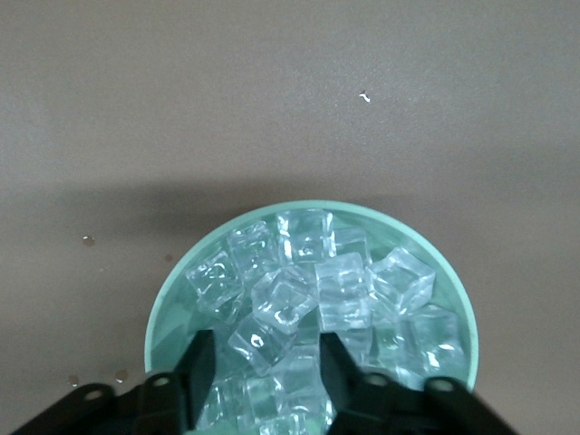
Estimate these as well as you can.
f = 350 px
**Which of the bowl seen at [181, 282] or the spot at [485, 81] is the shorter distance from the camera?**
the bowl seen at [181, 282]

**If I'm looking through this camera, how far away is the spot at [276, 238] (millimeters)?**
about 159mm

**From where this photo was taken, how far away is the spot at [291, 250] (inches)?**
about 6.3in

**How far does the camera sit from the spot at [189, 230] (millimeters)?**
about 185mm

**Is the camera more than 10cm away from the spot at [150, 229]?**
yes

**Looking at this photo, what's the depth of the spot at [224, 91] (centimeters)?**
about 17.3cm

